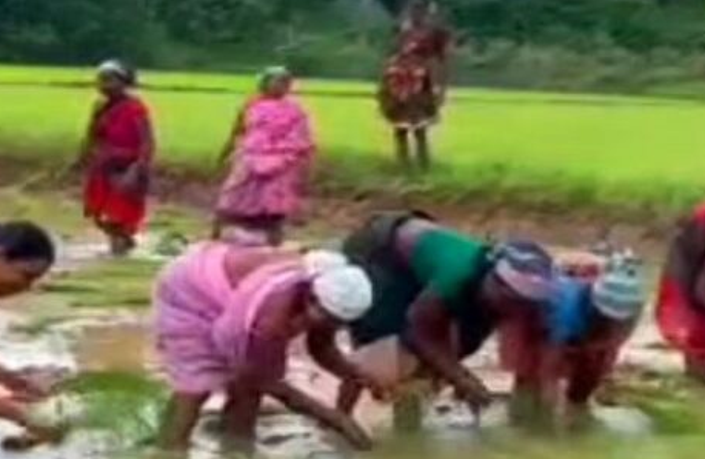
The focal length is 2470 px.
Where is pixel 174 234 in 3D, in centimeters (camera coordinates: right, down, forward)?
(-120, 4, 1658)

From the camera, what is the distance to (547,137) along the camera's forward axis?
23.5 m

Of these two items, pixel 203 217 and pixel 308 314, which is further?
pixel 203 217

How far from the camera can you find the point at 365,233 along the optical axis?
29.8ft

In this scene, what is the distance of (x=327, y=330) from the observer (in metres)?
8.12

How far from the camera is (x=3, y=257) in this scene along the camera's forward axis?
725 cm

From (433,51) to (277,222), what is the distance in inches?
172

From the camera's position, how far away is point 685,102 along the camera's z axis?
39247mm

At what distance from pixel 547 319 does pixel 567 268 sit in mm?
327

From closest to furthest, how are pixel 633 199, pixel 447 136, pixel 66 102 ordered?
1. pixel 633 199
2. pixel 447 136
3. pixel 66 102

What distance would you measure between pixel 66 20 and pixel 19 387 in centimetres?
4189

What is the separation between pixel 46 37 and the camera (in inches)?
1930

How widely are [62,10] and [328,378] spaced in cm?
3975

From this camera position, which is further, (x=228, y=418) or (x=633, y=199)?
(x=633, y=199)

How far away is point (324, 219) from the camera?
1811cm

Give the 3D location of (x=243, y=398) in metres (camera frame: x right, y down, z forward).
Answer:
(-0.37, 0.57, 8.33)

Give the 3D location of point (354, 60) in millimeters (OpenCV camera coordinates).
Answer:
(44, -3320, 48656)

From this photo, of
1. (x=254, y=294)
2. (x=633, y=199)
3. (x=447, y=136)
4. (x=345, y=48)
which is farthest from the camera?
(x=345, y=48)

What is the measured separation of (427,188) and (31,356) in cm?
772

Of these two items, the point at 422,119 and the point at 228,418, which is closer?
the point at 228,418

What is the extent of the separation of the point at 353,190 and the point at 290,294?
1063 cm

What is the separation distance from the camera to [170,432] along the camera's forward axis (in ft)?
27.3

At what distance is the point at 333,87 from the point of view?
125 ft
